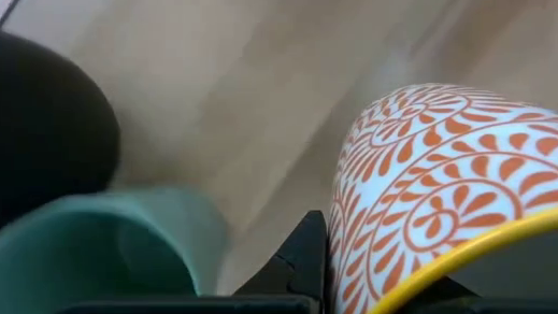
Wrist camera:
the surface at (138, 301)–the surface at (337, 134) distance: 10in
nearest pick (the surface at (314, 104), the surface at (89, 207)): The surface at (89, 207)
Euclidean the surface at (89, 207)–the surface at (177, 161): 4in
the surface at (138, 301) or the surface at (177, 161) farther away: The surface at (177, 161)
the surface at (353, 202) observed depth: 3in
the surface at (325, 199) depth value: 11in
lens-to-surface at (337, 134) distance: 11in
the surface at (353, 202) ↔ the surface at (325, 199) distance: 8in
